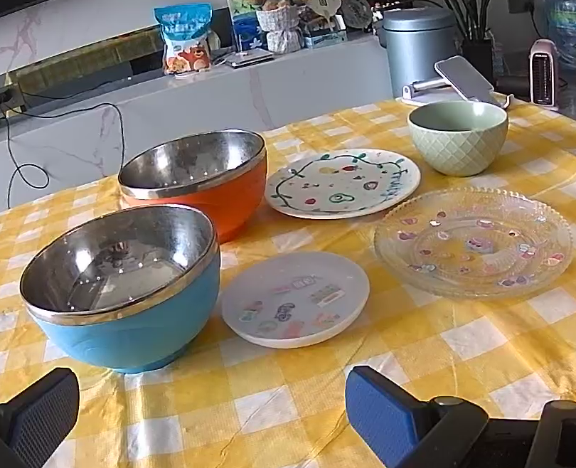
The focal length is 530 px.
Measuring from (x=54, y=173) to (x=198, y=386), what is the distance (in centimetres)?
145.4

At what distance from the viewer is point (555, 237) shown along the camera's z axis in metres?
0.35

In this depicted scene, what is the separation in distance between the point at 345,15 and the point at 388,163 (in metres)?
1.49

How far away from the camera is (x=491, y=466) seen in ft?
0.30

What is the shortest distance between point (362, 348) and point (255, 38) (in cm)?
167.7

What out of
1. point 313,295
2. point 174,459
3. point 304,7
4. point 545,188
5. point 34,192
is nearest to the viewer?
point 174,459

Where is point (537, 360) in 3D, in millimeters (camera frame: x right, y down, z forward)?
(141, 68, 267)

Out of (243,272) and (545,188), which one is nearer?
(243,272)

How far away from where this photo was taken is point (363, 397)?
13.3cm

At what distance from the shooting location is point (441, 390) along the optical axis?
26.4cm

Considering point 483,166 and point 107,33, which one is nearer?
point 483,166

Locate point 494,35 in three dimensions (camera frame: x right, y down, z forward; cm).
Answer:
(94.2, -87.5, 212.5)

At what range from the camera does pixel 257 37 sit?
179.3 centimetres

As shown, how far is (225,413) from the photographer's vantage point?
0.901ft

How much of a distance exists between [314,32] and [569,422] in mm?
1790

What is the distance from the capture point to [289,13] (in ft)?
5.50

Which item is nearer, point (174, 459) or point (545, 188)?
point (174, 459)

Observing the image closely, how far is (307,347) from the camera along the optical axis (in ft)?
1.02

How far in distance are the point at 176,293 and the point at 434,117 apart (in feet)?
1.14

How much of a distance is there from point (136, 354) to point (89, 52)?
5.490ft

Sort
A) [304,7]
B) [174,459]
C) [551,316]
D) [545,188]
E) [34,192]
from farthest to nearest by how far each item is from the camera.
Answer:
[304,7] → [34,192] → [545,188] → [551,316] → [174,459]

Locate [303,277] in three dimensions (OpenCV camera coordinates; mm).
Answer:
(11, 30, 371)

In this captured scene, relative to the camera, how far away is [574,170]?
44.7 cm
